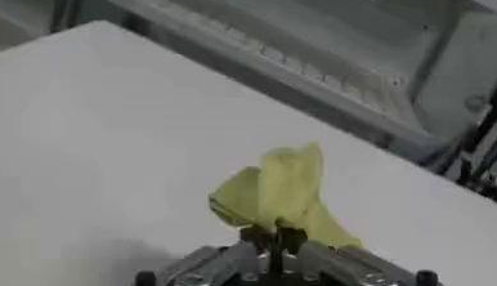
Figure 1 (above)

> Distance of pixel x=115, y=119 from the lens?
About 42.2 centimetres from the camera.
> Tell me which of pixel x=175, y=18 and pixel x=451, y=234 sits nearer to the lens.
Pretty sure it's pixel x=451, y=234.
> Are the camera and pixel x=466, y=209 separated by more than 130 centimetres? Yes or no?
No.
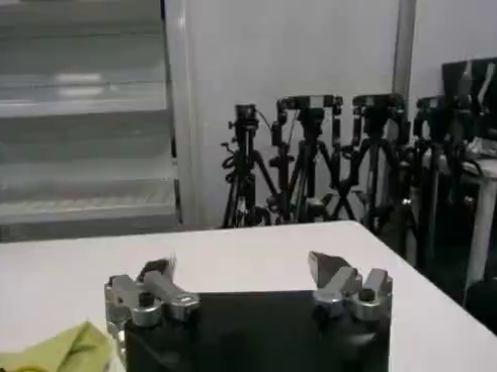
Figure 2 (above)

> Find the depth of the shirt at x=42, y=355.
It's 37.3 centimetres away.
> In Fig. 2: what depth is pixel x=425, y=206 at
About 135.8 centimetres from the camera.
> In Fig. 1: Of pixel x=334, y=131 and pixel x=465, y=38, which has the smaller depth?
Pixel x=334, y=131, by the look of it.
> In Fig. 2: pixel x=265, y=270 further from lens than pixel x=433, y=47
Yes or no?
No.
